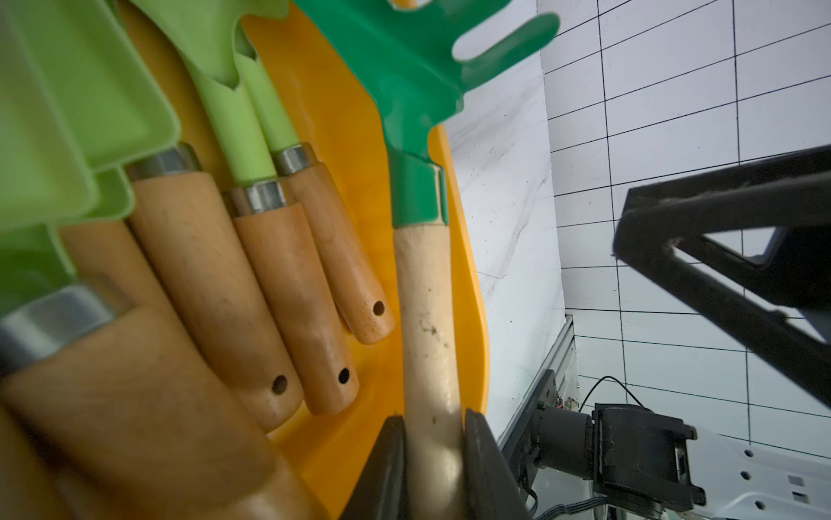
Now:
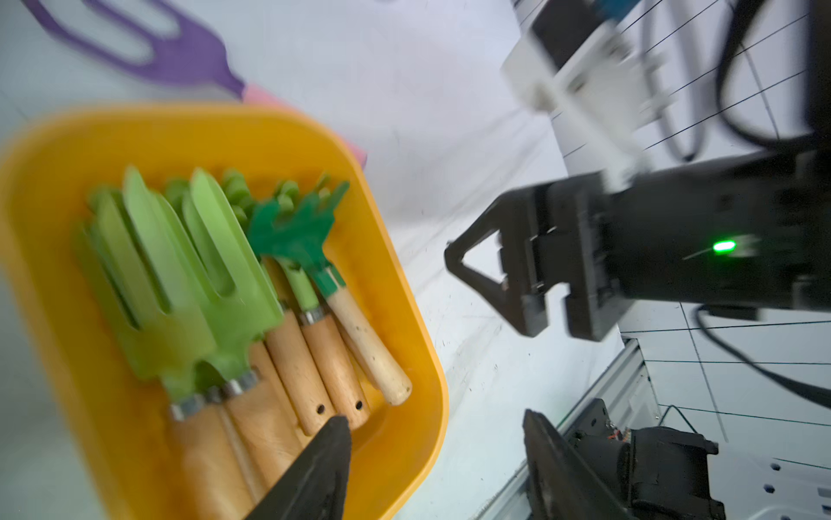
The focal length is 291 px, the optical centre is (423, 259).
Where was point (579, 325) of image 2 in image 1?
moved
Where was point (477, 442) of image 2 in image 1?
hidden
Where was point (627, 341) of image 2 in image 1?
[566, 316]
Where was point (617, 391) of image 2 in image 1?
[559, 363]
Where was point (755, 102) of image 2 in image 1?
[728, 112]
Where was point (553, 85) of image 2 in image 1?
moved
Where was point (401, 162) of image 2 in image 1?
hidden
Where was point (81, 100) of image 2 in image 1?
out of view
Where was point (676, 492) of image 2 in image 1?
[648, 467]
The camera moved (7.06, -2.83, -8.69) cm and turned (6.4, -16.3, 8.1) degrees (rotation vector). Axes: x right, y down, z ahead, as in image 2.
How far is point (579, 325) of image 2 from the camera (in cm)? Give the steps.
Match in image 1: it moved, so can't triangulate
Depth ≈ 12.0 cm
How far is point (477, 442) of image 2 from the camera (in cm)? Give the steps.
Match in image 1: hidden, so can't triangulate
Depth ≈ 30.7 cm
